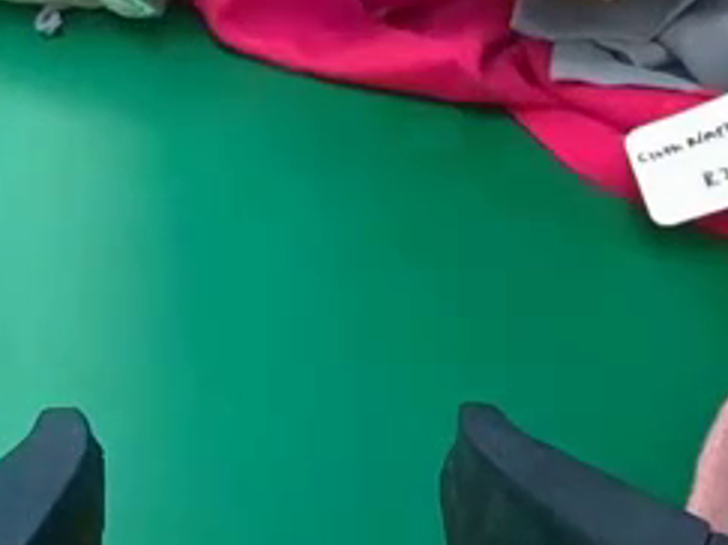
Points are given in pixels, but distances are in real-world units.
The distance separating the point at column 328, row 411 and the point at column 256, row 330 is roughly 3.5 centimetres.
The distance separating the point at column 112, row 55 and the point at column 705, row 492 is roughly 26.6 centimetres.
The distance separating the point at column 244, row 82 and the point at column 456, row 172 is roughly 9.2 centimetres.
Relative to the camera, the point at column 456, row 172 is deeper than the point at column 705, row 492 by 10.0 centimetres.
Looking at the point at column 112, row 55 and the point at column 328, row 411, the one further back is the point at column 112, row 55.
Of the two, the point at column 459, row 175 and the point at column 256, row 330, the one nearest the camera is the point at column 256, row 330.
